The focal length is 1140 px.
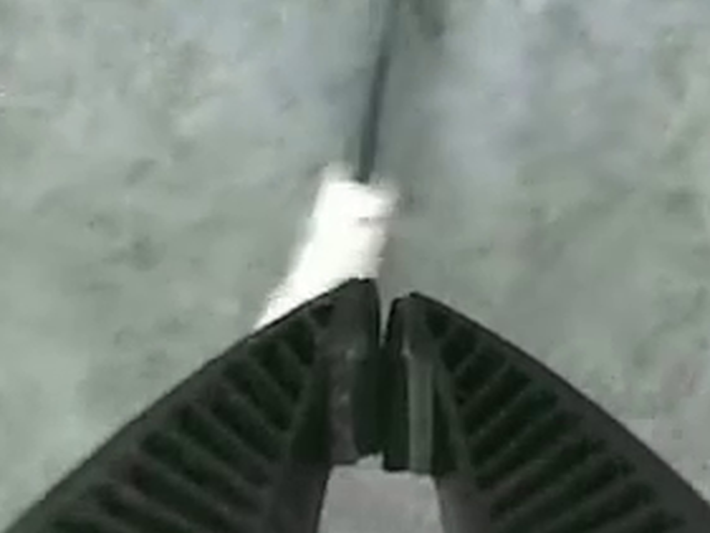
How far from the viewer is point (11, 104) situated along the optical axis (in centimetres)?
13.3

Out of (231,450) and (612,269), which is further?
(612,269)

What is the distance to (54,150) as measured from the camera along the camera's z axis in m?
0.136

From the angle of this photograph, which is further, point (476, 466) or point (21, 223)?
point (21, 223)

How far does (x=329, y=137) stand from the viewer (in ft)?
0.434

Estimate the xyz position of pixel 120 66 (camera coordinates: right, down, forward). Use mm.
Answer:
(-26, -22, 130)

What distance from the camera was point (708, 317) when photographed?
5.57 inches

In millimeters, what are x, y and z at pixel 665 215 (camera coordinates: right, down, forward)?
(37, -6, 135)

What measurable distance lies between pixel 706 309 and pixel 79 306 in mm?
78

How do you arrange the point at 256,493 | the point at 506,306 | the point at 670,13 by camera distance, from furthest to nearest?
the point at 506,306
the point at 670,13
the point at 256,493

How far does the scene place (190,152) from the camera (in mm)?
135

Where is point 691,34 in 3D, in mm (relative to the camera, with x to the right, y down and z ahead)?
(37, -26, 122)

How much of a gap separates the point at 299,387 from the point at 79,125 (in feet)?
0.140

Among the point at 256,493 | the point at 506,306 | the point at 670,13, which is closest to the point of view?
the point at 256,493

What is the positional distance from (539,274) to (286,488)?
5.0 cm

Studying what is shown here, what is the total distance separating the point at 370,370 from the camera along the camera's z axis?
0.395 feet

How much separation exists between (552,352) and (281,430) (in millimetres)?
48

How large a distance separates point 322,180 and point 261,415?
0.036 meters

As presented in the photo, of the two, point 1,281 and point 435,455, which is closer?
point 435,455

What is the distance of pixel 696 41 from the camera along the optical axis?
12.3 cm

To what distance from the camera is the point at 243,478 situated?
0.101m

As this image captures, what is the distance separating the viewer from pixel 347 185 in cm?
13.5

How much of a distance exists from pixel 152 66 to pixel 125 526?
0.055m
